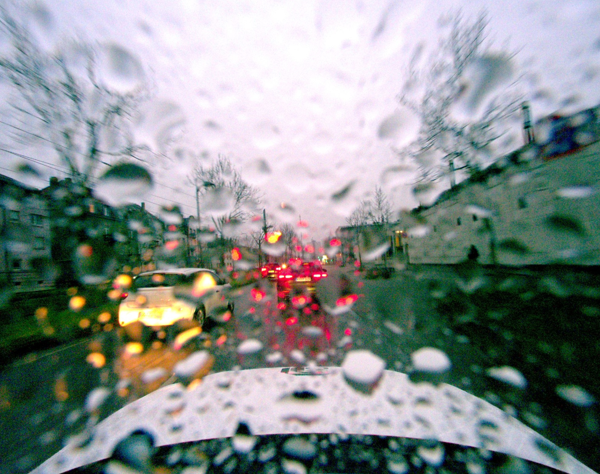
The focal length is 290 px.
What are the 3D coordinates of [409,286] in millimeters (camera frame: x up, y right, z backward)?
(-2167, 4820, -12695)

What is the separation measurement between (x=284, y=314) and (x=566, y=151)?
7.60m

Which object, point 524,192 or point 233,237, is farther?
point 233,237

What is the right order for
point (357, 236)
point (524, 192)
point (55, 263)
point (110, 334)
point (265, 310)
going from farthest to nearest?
point (55, 263) → point (357, 236) → point (265, 310) → point (110, 334) → point (524, 192)

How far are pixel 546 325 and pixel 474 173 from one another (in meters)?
2.55

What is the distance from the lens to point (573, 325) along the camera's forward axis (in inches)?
164

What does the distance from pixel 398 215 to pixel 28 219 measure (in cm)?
4749

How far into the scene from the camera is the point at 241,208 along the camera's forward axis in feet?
72.7

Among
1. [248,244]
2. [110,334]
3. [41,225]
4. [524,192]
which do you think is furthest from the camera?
[248,244]

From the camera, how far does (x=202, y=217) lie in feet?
62.9

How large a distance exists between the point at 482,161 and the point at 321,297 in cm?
626

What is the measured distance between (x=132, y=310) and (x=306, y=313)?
5044 mm

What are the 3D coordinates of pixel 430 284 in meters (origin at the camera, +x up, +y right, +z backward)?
(-2.10, 5.80, -12.76)

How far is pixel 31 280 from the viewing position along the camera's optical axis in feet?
128

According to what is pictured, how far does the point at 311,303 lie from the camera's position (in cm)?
930

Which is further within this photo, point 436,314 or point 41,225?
point 41,225

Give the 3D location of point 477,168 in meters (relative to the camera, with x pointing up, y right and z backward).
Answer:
(0.92, 2.43, -4.03)

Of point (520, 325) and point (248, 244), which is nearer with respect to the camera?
point (520, 325)

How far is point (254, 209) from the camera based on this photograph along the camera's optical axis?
21612mm

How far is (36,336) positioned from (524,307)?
1017cm

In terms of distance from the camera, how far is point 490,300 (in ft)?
22.7

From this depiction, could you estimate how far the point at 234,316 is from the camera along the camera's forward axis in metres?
8.62

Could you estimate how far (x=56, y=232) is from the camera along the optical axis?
48.7m
